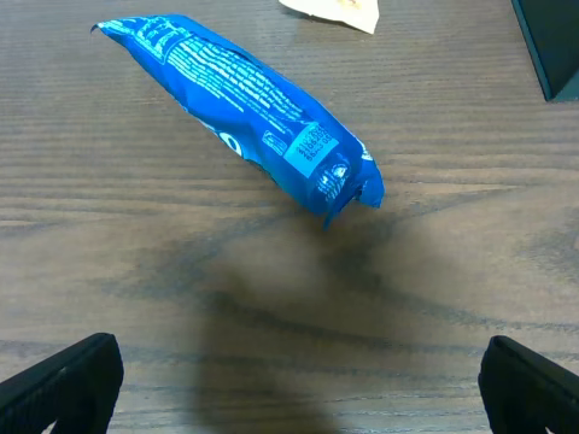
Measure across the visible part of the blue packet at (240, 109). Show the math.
Actual size ≈ 4.6 cm
Opposite edges: (219, 136), (273, 70)
Size in pixels = √((273 − 219)² + (136 − 70)²) = 85 px
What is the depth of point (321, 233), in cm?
20.9
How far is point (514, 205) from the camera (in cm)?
21.2
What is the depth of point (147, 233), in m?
0.212
